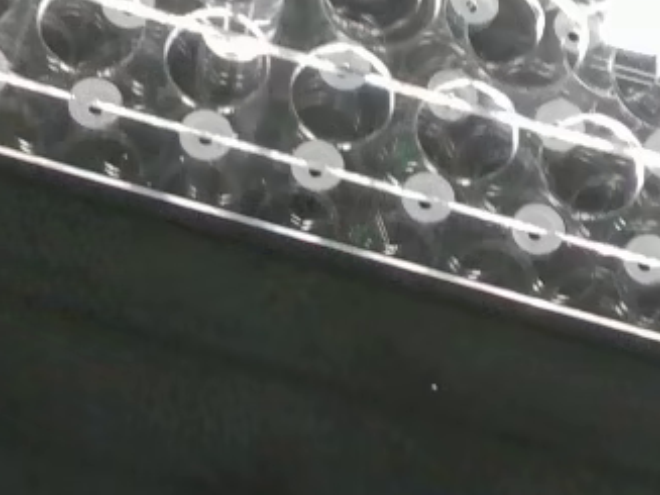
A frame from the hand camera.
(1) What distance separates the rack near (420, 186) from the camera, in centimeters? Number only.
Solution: 22.6
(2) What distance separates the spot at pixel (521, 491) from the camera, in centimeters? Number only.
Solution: 24.5
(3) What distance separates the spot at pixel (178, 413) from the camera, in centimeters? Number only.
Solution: 23.9
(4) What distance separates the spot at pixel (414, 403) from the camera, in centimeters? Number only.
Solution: 24.8
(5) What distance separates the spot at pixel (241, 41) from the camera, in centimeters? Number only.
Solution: 22.0
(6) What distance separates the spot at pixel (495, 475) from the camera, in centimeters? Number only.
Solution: 24.6
